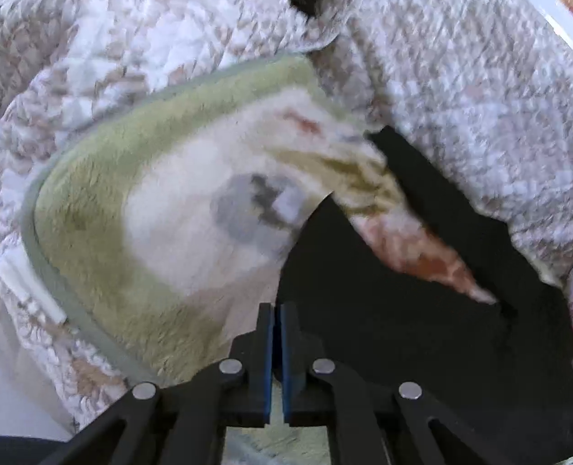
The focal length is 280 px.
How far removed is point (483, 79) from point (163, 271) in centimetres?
59.7

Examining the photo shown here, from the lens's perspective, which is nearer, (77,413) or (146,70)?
(77,413)

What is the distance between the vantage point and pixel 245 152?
0.249 metres

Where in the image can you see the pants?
[415, 334]

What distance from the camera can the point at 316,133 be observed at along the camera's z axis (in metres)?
0.315

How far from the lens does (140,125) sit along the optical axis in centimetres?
16.0

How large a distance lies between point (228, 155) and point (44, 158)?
0.164 metres

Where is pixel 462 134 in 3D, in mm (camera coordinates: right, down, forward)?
(336, -185, 429)

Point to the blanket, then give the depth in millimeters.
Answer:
(197, 216), 187 millimeters

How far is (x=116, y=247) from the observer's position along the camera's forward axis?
0.140 metres

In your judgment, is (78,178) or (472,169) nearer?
(78,178)

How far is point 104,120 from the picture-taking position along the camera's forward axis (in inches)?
6.10

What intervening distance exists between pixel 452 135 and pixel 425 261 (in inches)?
11.90

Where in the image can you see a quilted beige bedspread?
(483, 75)

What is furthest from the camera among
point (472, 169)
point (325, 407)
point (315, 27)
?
point (472, 169)

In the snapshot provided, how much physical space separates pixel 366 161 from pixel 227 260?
0.719ft

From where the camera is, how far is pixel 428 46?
0.374 metres

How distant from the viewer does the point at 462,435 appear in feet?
0.149

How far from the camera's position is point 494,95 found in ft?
1.260

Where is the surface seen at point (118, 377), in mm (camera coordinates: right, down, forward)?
(-88, 76, 113)
